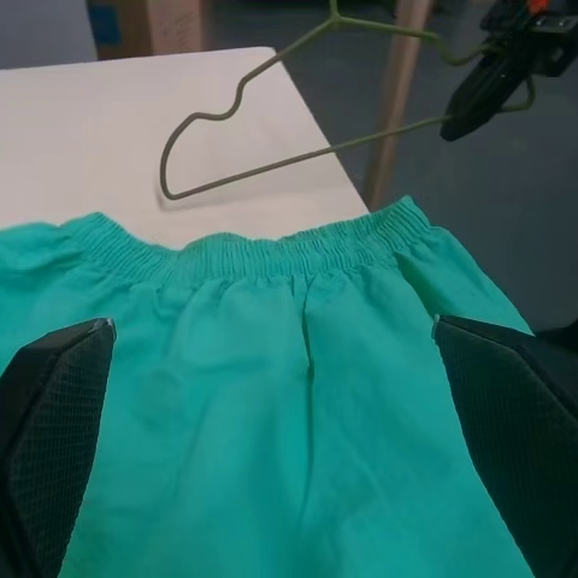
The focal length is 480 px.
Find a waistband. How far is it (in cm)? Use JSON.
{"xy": [361, 241], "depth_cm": 28.9}
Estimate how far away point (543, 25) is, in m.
0.32
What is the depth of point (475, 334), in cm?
9.0
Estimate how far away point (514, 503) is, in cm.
7.8
